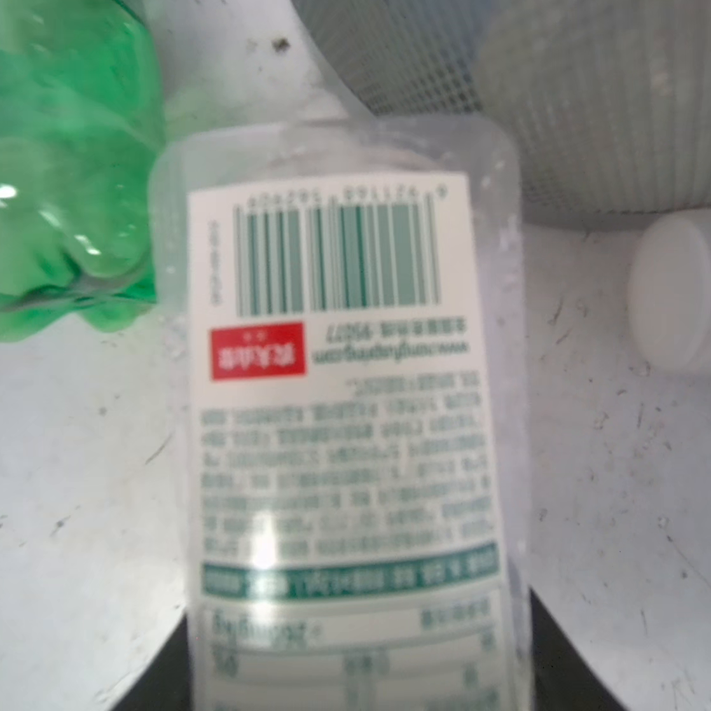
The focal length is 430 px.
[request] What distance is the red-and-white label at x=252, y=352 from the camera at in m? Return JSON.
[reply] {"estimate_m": 0.053}
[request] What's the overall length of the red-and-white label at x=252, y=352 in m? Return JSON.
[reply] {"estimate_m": 0.012}
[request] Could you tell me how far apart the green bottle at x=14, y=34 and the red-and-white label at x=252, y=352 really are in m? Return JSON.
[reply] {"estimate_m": 0.096}
